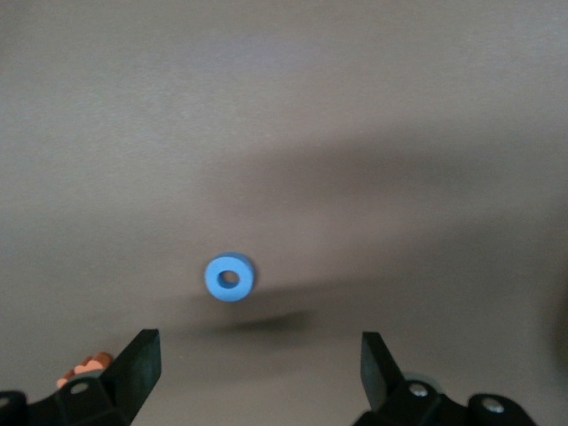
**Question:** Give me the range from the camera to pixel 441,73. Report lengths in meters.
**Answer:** 0.161 meters.

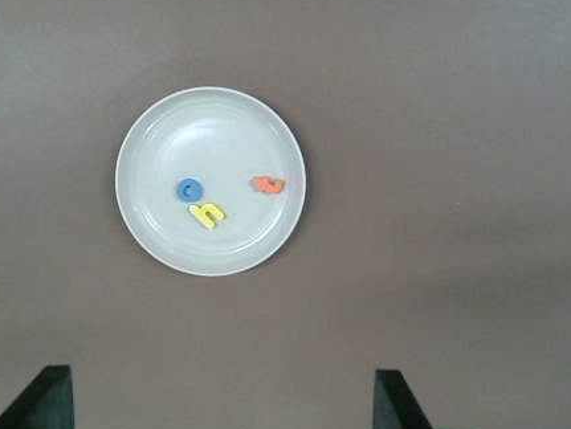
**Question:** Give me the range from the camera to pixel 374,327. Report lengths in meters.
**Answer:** 0.587 meters.

